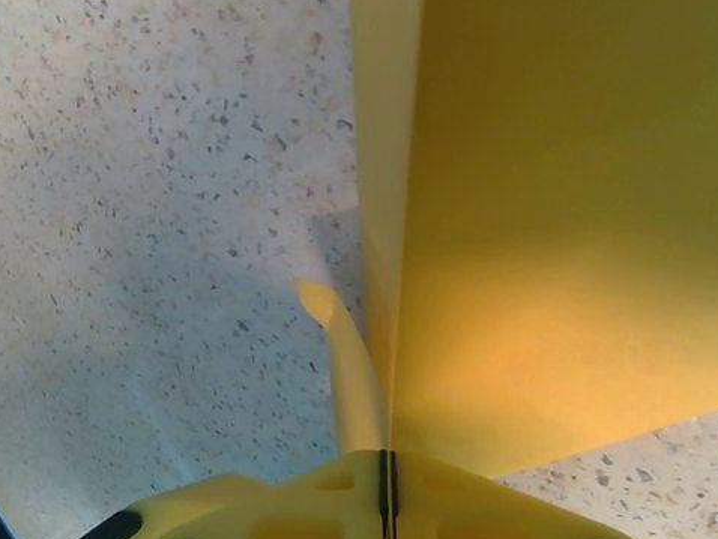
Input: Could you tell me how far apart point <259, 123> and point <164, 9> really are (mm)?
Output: 41 mm
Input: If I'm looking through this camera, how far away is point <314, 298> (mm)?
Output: 165 mm
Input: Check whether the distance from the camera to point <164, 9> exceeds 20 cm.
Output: no
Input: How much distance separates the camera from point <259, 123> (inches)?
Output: 6.0 in
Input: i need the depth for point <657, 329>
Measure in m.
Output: 0.097 m
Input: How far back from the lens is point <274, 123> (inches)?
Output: 5.8 in
